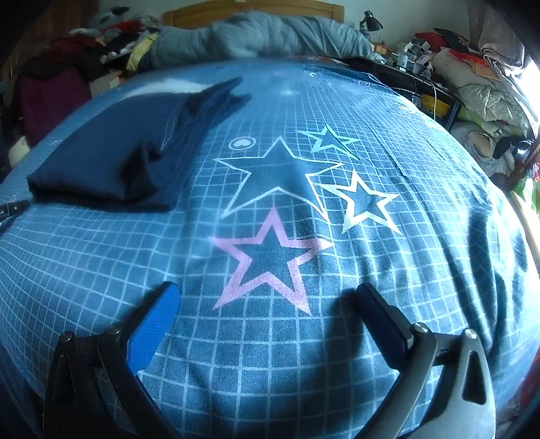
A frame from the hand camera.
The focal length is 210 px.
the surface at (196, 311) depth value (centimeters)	9.8
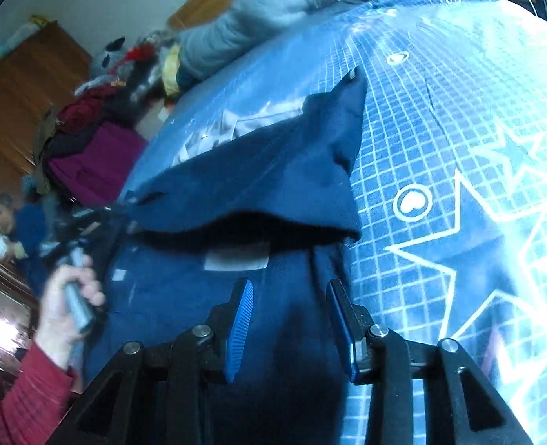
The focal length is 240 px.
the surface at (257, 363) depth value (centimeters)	14.2
